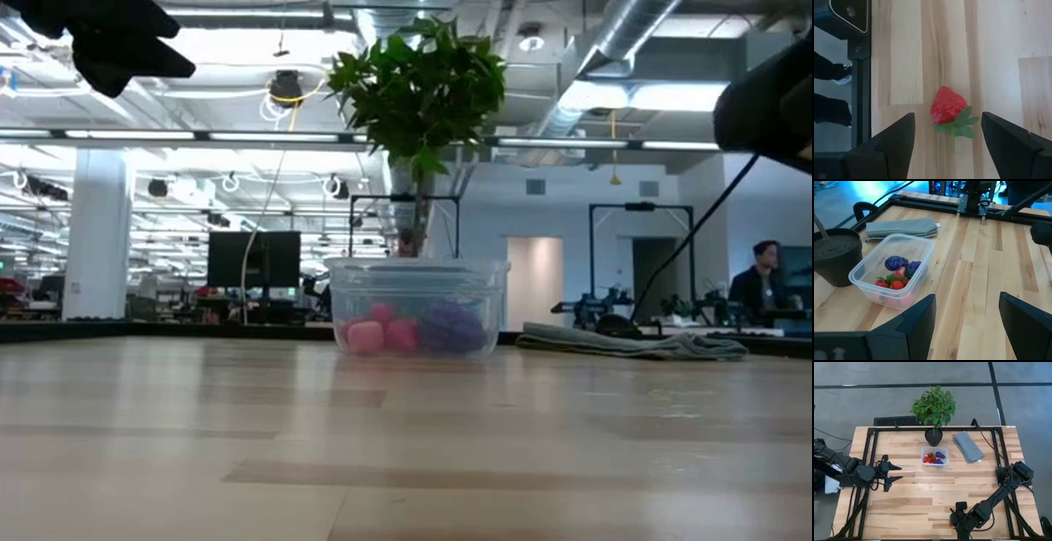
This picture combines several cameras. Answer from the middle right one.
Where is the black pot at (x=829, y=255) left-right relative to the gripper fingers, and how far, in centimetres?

26.9 cm left.

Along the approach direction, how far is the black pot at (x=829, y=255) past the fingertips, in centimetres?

That'd be 22.7 cm.

